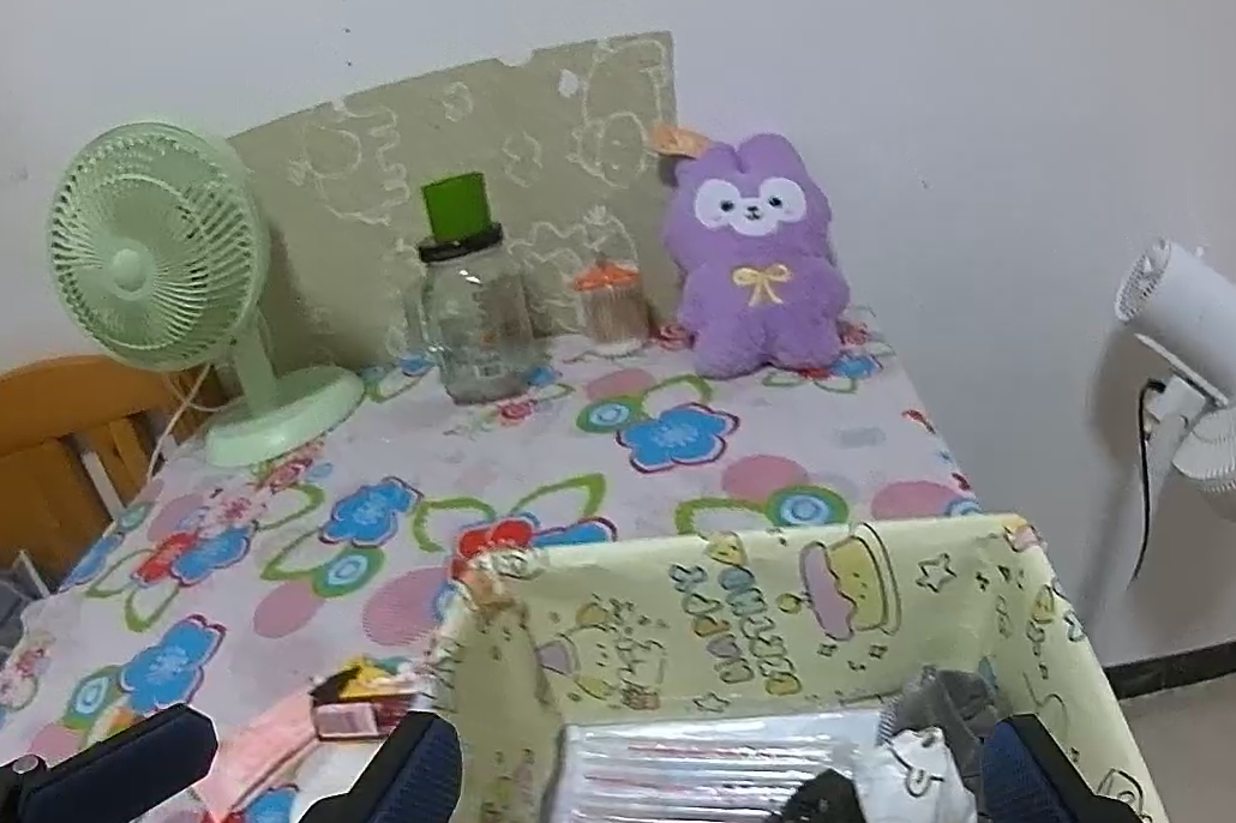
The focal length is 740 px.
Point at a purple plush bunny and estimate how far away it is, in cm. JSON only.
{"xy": [748, 223], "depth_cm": 55.1}
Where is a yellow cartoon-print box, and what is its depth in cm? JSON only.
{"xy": [781, 619], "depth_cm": 25.7}
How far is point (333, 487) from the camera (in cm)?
50.4
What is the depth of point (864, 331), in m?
0.63
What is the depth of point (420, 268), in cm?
65.7
